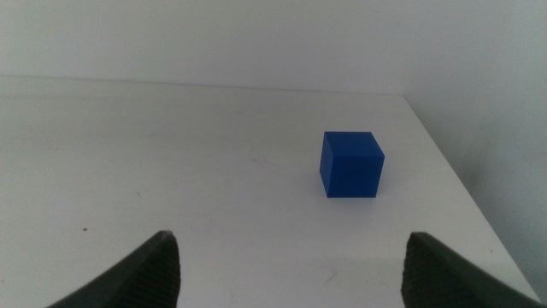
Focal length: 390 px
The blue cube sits 0.271m from the gripper's fingertips.
